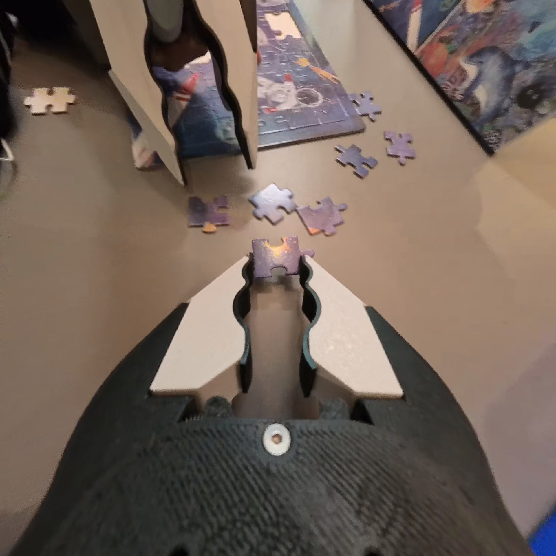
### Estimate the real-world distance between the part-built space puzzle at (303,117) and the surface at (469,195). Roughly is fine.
0.17 m

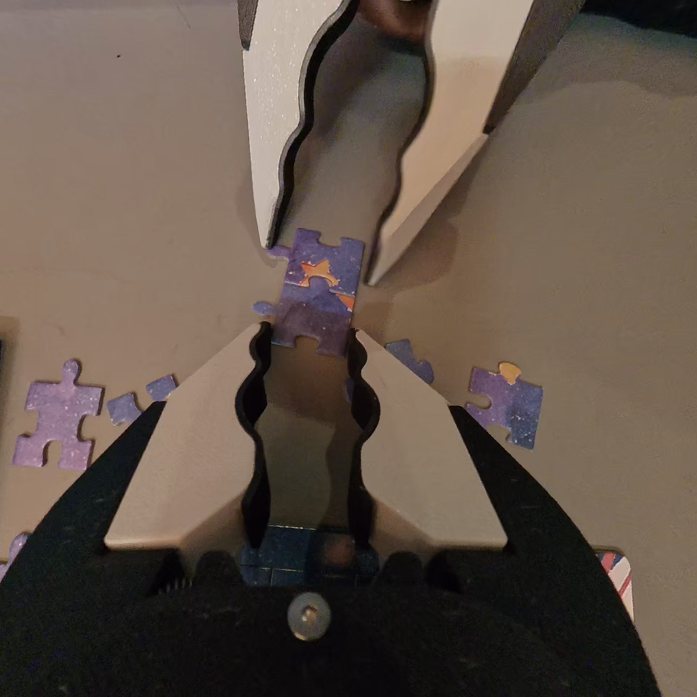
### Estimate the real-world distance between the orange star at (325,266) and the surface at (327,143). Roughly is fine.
0.06 m

